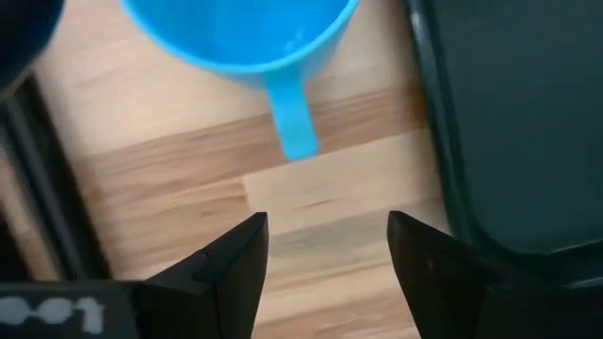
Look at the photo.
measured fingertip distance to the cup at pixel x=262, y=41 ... 12.4 cm.
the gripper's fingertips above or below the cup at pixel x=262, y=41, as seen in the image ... Below.
